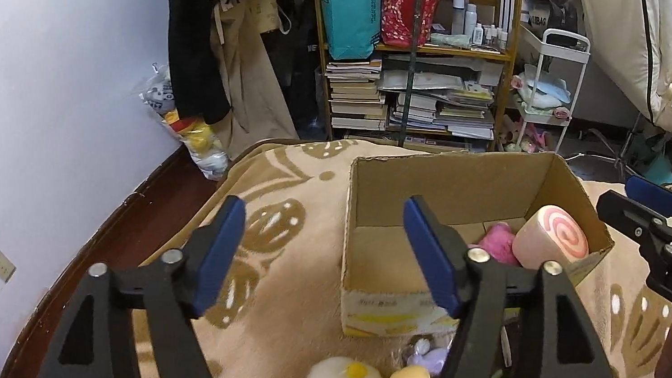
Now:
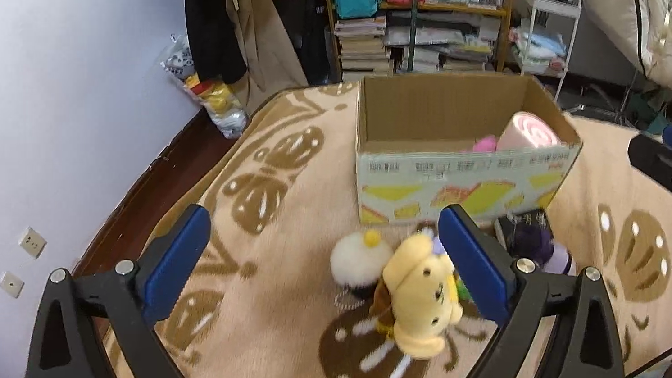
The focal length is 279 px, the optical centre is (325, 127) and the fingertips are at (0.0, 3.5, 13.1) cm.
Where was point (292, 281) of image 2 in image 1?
out of view
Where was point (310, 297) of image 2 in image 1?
out of view
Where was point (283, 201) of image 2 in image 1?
[254, 294]
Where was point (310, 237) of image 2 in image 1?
[282, 347]
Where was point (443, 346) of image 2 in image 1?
out of view
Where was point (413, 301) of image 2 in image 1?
out of view
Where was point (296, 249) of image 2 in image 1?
[265, 360]
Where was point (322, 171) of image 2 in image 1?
[301, 261]
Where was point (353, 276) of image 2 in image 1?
out of view
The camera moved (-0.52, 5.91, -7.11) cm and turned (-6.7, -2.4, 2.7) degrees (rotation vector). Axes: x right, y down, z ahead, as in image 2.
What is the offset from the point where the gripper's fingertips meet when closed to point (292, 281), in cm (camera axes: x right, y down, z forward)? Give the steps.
Match in image 1: out of view, so can't triangulate
Estimated depth ≈ 26.0 cm
Right of the camera ≈ -3.4 cm
Down from the camera ≈ 16.3 cm
Offset = (right, down, depth) - fingertips = (-3.4, 16.3, 26.0) - (0.0, 3.5, 13.1) = (-3.4, 12.8, 12.9) cm
If I closed now, would that point be between the fingertips? no
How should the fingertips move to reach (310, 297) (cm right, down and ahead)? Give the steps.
Match in image 1: out of view, so can't triangulate
Estimated depth ≈ 24.5 cm
Right of the camera ≈ -1.5 cm
Down from the camera ≈ 17.3 cm
Offset = (right, down, depth) - fingertips = (-1.5, 17.3, 24.5) - (0.0, 3.5, 13.1) = (-1.5, 13.8, 11.4) cm
If I closed now, would that point be between the fingertips? no
